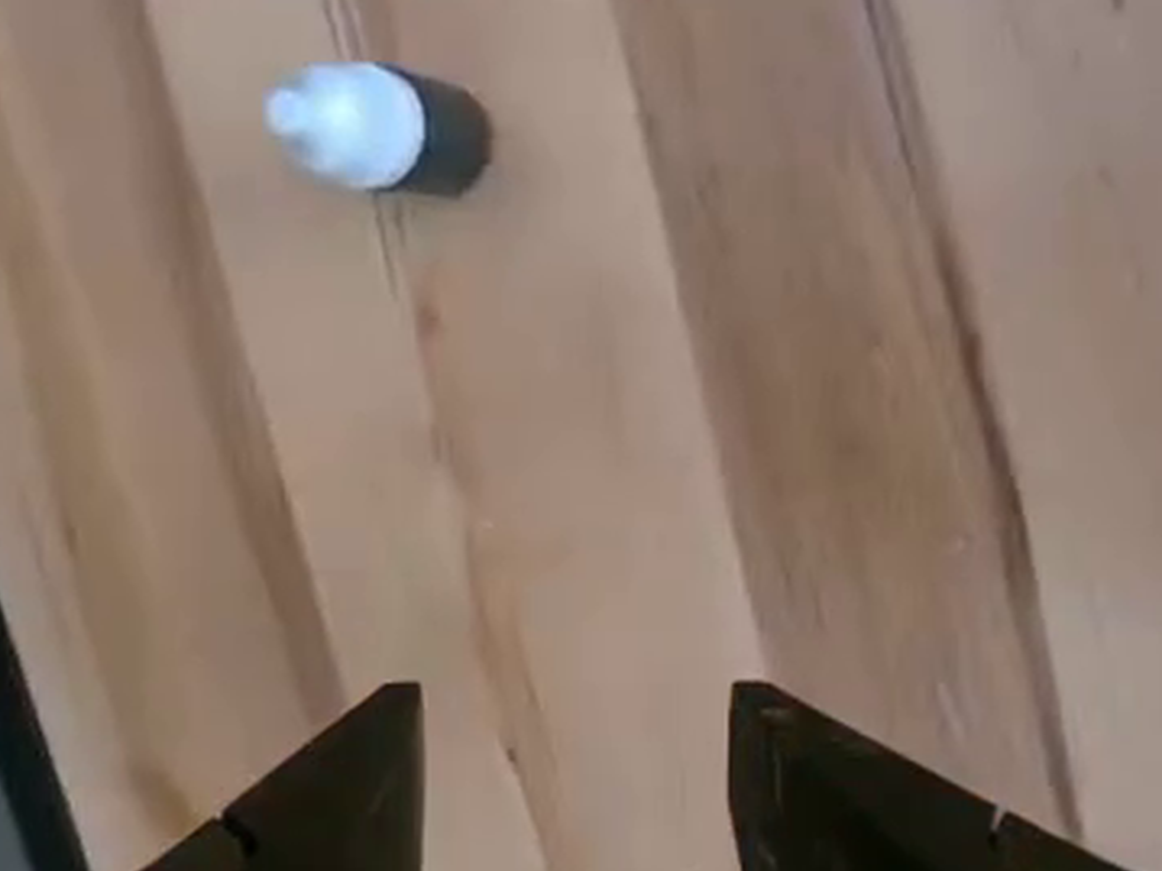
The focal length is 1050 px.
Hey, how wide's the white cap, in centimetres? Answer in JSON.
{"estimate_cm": 1.7}
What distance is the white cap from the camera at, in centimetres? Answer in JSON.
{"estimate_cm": 14.8}
